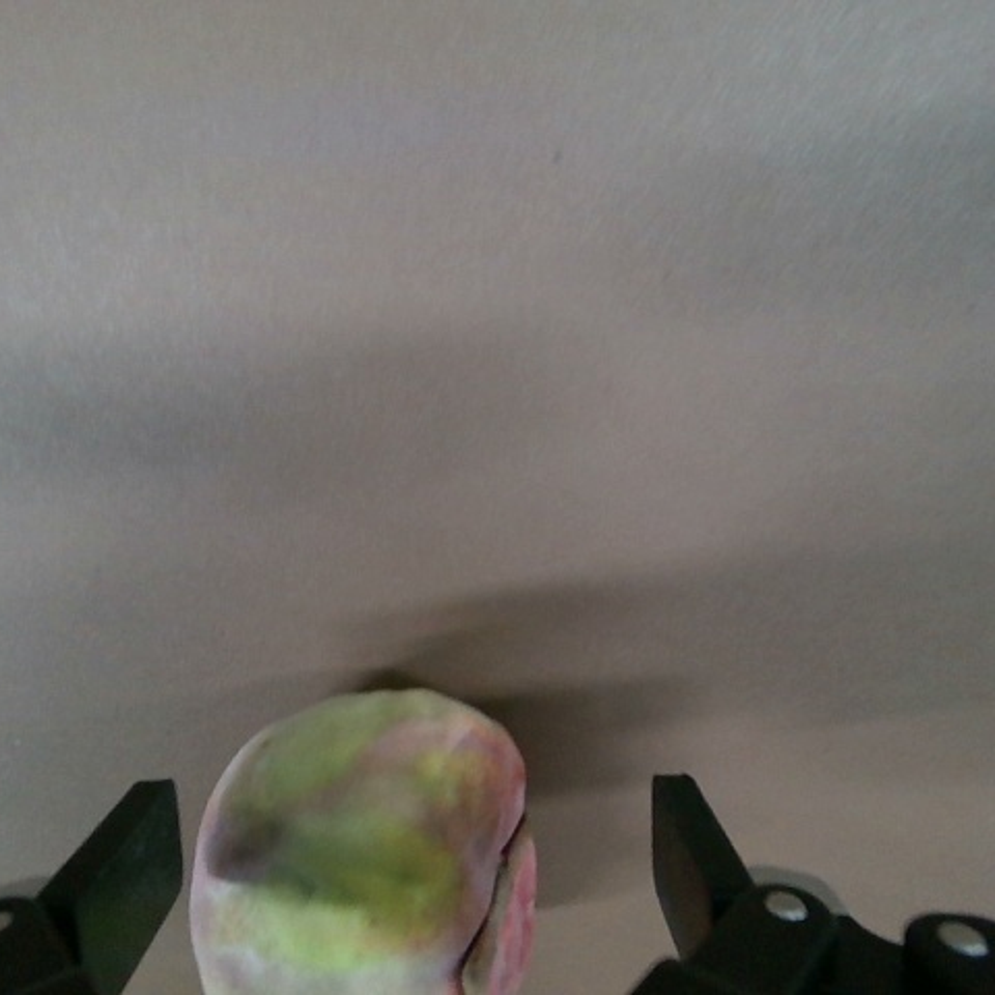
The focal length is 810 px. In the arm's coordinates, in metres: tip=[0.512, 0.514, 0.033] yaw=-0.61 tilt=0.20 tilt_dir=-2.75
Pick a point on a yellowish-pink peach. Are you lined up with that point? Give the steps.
Yellowish-pink peach: pixel (361, 848)
Going straight down, the gripper lands at: (416, 792)
Gap right in the image ≈ -0.006 m
Gap up in the image ≈ 0.003 m
Image right, in the arm's axes = (cos(yaw), sin(yaw)) = (cos(-0.61), sin(-0.61)) = (0.820, -0.573)
Image up, in the arm's axes = (-sin(yaw), cos(yaw)) = (0.573, 0.820)
Move = gap right × image right + gap up × image up = -0.006 × (0.820, -0.573) + 0.003 × (0.573, 0.820) = (-0.003, 0.006) m
Goal = tip + move = (0.512, 0.514) + (-0.003, 0.006) = (0.509, 0.520) m
Length of the move = √((-0.003)² + 0.006²) = 0.007 m
Lined up (within 0.02 m)? 0.007 < 0.02, so yes
